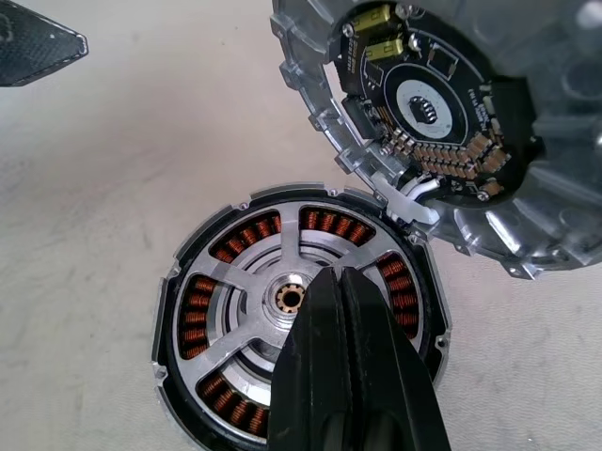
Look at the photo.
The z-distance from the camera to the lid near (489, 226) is nine centimetres.
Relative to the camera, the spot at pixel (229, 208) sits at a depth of thirteen centimetres.
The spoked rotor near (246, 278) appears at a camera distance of eleven centimetres.
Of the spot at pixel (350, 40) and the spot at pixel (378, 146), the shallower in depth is the spot at pixel (350, 40).
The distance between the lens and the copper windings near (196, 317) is twelve centimetres.
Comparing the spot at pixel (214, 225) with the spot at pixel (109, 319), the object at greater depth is the spot at pixel (109, 319).
